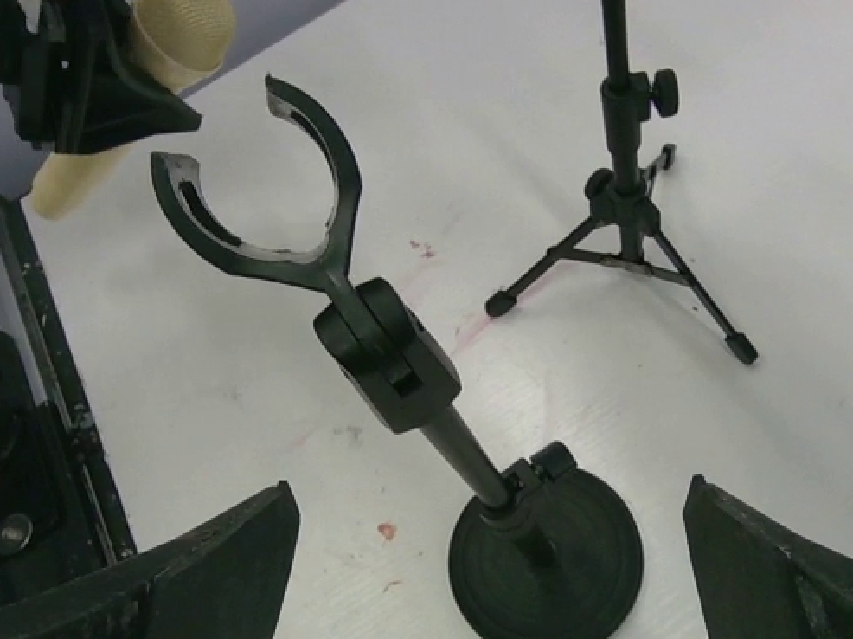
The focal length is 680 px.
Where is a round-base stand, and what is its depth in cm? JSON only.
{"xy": [542, 613], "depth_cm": 38.7}
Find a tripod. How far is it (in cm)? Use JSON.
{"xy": [620, 191], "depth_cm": 39.0}
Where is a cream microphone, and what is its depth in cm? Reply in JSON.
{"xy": [180, 30], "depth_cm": 36.1}
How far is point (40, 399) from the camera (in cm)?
53.1
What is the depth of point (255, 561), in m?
0.125
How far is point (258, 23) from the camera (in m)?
0.665
